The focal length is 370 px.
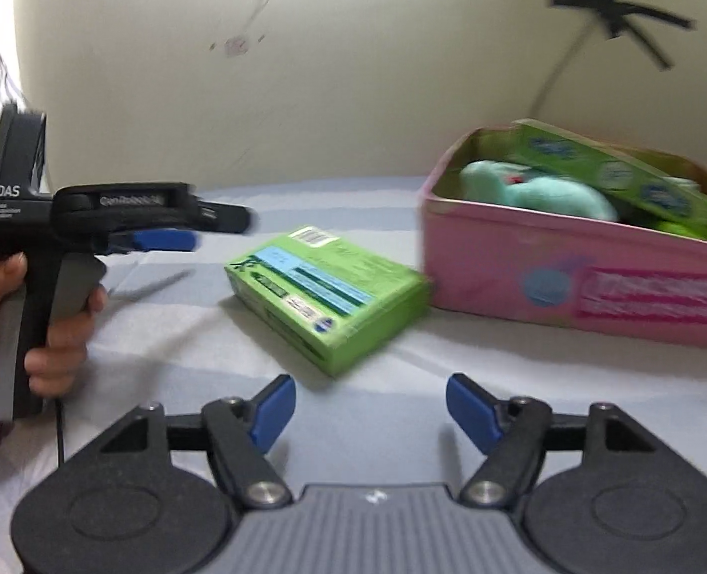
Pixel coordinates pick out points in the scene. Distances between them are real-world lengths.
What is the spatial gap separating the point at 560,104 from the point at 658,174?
0.23 metres

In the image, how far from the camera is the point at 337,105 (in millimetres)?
423

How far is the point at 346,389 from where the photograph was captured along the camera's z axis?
0.18 meters

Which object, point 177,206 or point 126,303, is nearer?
point 177,206

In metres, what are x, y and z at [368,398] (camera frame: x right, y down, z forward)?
(0.007, 0.053, 0.171)

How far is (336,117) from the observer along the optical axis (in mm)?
432

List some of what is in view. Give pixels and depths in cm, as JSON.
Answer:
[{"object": "long green box", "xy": [616, 172], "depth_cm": 20.0}, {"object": "green carton", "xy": [327, 287], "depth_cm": 20.3}, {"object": "pink tin", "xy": [591, 277], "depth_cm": 15.8}, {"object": "teal plush toy", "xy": [536, 192], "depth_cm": 20.7}]

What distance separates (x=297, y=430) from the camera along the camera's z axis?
16.1cm

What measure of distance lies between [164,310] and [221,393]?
0.365ft

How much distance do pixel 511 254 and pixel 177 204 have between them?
0.16m

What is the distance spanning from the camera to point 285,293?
204 millimetres

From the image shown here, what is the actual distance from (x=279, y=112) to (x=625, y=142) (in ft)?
1.51

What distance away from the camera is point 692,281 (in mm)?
131

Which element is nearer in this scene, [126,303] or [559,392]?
[559,392]

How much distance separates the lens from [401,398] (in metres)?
0.17

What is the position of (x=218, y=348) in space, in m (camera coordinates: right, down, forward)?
(-0.083, 0.037, 0.215)

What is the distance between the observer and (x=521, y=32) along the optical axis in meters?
0.33

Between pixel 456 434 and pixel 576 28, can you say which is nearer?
pixel 456 434
